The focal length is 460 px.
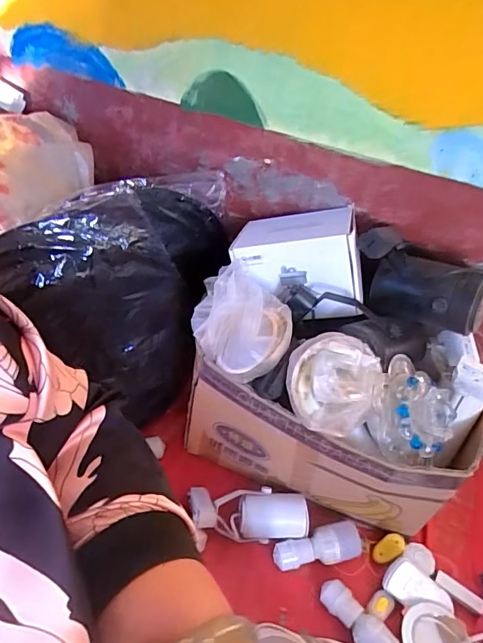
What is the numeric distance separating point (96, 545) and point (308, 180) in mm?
667

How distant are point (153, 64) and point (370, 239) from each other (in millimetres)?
487

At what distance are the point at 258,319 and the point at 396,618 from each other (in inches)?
20.43

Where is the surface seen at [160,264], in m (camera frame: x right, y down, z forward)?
(-0.145, -0.101, 0.818)

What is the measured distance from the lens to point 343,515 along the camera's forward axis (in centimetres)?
81.1

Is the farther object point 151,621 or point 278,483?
point 278,483

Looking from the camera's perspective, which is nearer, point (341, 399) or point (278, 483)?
point (341, 399)

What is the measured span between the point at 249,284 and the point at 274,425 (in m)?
0.220

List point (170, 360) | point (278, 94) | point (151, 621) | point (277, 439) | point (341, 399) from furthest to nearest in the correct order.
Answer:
point (170, 360)
point (278, 94)
point (277, 439)
point (341, 399)
point (151, 621)

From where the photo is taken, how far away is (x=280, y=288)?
2.456ft

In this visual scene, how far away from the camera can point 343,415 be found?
2.061 ft

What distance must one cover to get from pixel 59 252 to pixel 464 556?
2.851ft

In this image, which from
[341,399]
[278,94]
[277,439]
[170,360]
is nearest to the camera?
[341,399]

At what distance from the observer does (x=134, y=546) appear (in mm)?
259

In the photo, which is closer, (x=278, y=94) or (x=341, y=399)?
(x=341, y=399)

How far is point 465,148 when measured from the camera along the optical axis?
63.4cm

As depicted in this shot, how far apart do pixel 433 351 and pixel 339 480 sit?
293mm

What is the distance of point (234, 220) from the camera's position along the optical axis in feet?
2.942

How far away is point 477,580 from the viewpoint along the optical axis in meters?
0.781

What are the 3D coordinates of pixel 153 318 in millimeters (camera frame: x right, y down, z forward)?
(-161, -6, 847)

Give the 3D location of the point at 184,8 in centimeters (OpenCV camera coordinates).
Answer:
(-8.1, -44.6, 65.4)

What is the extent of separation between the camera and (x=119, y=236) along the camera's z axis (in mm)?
761

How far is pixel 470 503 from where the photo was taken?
2.942 feet
